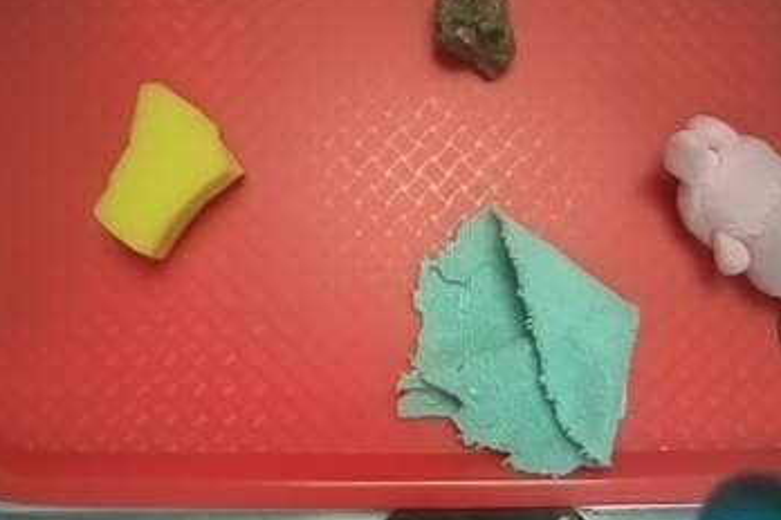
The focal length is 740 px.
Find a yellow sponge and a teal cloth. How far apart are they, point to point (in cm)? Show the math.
Yellow sponge: pixel (164, 175), depth ~ 27.0 cm
Teal cloth: pixel (517, 341), depth ~ 28.6 cm
Gap in the image plane ~ 14.5 cm
Depth gap = 28.6 - 27.0 = 1.6 cm
Distance = sqrt(gap in the image plane**2 + depth gap**2) = sqrt(14.5**2 + 1.6**2) = 14.6 cm
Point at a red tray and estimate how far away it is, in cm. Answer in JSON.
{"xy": [37, 424], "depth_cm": 29.7}
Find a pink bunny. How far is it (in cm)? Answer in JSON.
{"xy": [764, 218], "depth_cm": 28.0}
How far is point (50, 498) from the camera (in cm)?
28.8
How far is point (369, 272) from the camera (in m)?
0.303
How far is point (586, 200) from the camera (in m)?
0.308
